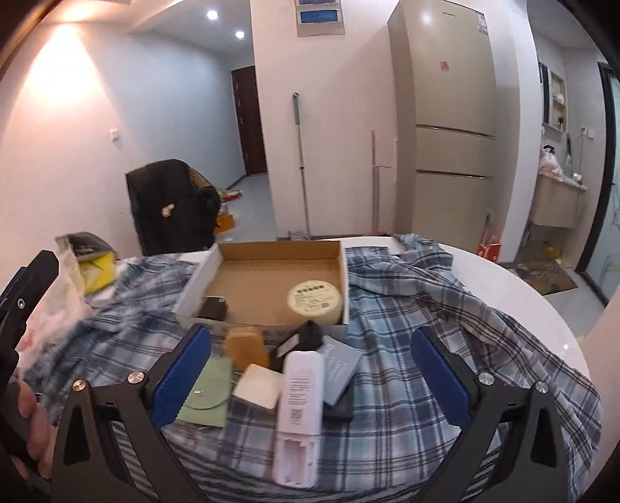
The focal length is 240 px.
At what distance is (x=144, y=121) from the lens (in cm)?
162.2

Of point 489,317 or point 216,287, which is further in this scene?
point 216,287

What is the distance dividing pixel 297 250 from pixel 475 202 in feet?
4.174

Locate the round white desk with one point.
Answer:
(543, 310)

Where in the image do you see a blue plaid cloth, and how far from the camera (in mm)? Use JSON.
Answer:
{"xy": [391, 361], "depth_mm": 247}

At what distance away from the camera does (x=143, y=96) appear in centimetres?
150.8

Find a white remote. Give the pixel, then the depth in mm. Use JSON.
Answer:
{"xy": [300, 399], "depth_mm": 191}

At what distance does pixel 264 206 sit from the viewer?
2840 millimetres

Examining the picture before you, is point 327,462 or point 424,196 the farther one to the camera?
point 424,196

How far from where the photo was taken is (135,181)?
1.169 meters

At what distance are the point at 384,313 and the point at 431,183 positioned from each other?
3.584 ft

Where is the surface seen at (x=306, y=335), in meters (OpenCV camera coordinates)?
(-0.002, 0.082, 0.246)

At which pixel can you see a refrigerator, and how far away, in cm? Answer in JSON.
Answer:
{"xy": [450, 116], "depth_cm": 90.1}

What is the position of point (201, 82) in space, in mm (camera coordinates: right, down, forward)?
(-1534, -2523, 2455)

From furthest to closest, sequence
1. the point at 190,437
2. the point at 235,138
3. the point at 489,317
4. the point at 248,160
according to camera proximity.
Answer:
the point at 248,160 → the point at 235,138 → the point at 489,317 → the point at 190,437

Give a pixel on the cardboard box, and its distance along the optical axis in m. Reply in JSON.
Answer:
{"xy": [271, 271], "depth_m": 0.417}

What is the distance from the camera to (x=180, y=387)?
7.2 centimetres

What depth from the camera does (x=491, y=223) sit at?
4.560 feet

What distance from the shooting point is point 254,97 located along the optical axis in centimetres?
348.0

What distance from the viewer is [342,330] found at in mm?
271

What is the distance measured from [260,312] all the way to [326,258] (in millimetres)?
158

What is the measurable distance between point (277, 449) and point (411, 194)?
53.31 inches
